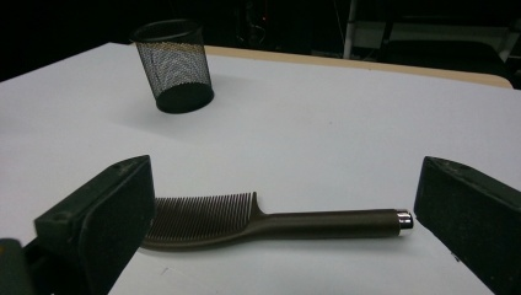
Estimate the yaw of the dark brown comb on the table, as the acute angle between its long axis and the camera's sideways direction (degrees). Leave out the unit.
1
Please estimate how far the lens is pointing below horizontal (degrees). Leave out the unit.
39
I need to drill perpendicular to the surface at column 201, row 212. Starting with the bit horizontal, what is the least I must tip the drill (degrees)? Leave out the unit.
83
